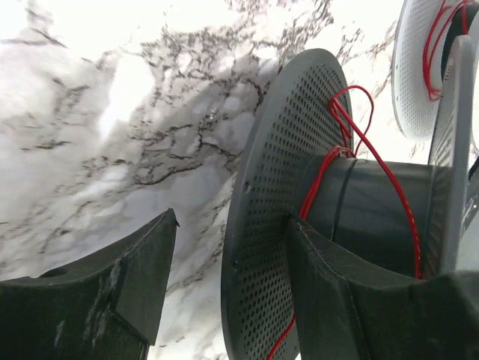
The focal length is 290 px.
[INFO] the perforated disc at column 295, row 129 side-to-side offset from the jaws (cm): right 3
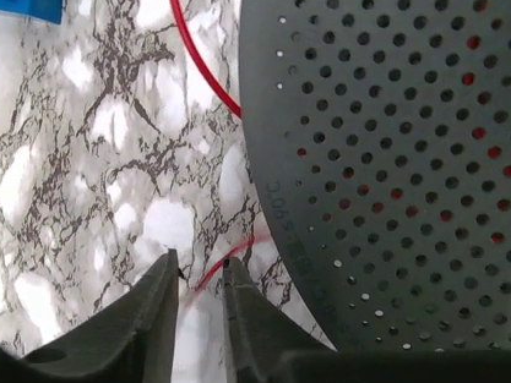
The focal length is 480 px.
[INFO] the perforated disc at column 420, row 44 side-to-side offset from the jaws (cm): right 4
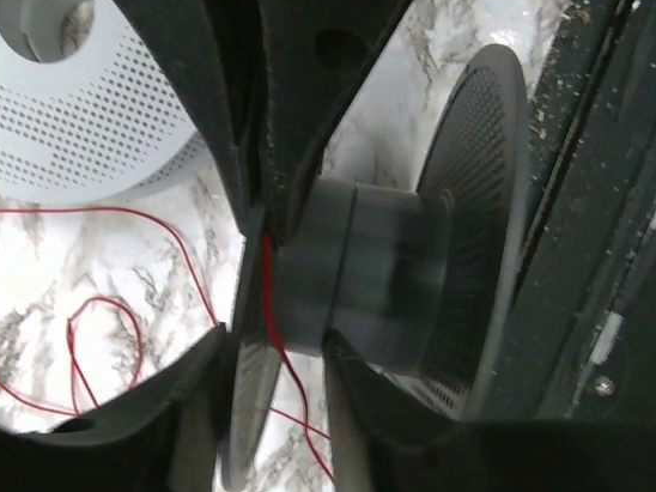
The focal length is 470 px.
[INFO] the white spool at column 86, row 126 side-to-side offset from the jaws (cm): left 10
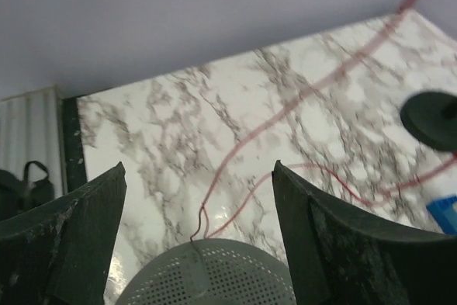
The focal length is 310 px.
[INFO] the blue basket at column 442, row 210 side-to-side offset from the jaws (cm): right 29
